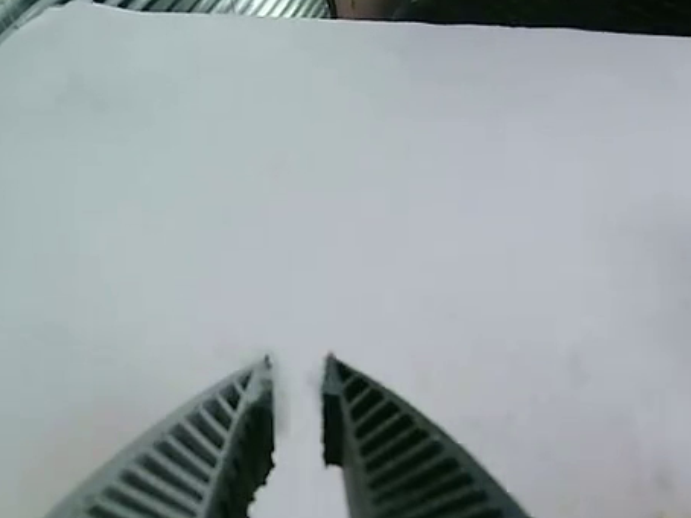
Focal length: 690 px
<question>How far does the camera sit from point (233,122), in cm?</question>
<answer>Roughly 39.3cm from the viewpoint.</answer>
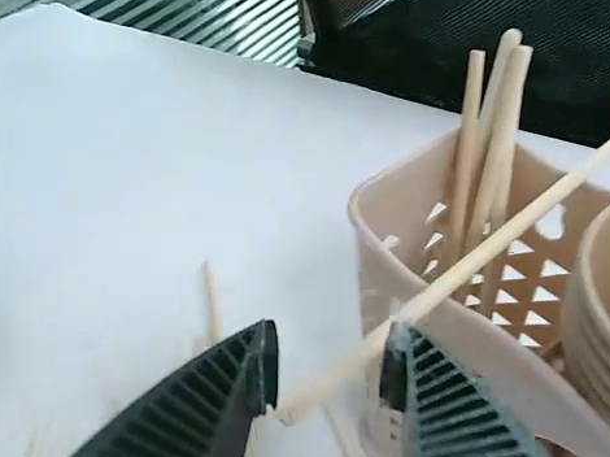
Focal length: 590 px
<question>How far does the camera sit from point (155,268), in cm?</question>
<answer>Roughly 41.6cm from the viewpoint.</answer>
